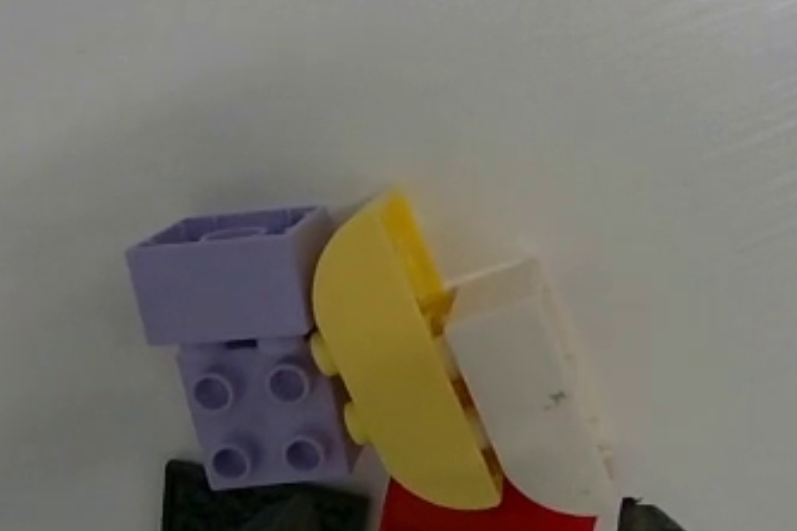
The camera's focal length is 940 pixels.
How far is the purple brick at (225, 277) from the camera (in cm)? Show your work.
True span: about 3.3 cm
Opposite edges: (134, 285), (311, 270)
Apparent span = sqrt((311 - 134)^2 + (285 - 270)^2) = 178 px
Distance from the camera = focal length * true span / apparent span = 940 * 3.3 / 178 = 17.4 cm
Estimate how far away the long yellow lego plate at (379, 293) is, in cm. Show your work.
True span: about 5.8 cm
Opposite edges: (351, 217), (431, 501)
Apparent span = sqrt((431 - 351)^2 + (501 - 217)^2) = 295 px
Distance from the camera = focal length * true span / apparent span = 940 * 5.8 / 295 = 18.5 cm
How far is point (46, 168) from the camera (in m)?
0.197
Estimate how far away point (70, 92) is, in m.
0.192
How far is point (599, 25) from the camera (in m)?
0.183
